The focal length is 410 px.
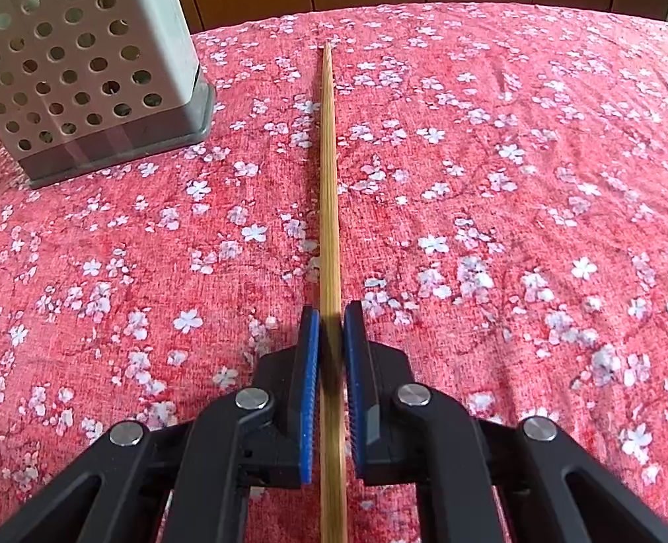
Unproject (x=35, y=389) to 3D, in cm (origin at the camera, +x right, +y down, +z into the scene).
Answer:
(-12.2, 5.4, 13.1)

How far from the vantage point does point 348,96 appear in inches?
8.09

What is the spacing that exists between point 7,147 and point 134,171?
0.09m

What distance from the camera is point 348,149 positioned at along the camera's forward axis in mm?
182

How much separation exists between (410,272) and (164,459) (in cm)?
10.3

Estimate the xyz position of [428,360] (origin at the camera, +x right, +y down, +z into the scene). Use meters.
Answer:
(0.030, 0.029, 0.125)

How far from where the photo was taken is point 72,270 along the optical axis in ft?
0.53

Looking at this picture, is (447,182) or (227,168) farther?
(227,168)

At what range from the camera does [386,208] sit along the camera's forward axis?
0.526 feet

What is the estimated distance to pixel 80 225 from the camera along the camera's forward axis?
0.18 meters

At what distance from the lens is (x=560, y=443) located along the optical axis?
60 millimetres

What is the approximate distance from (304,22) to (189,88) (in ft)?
0.45

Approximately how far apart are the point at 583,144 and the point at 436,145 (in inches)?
3.05

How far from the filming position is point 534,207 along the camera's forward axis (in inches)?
5.96

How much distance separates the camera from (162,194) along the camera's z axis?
7.16 inches

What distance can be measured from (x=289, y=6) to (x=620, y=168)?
129.1 cm

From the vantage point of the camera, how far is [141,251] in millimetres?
163

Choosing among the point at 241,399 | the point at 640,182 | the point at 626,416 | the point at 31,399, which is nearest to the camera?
the point at 241,399

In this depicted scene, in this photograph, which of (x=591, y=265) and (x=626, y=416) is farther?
(x=591, y=265)

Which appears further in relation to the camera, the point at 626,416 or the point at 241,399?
the point at 626,416

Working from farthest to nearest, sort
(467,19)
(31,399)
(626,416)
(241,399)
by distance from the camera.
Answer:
(467,19)
(31,399)
(626,416)
(241,399)

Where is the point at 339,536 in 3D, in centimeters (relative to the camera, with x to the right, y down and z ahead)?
(0.2, 7.5, 9.7)

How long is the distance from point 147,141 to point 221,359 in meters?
0.13
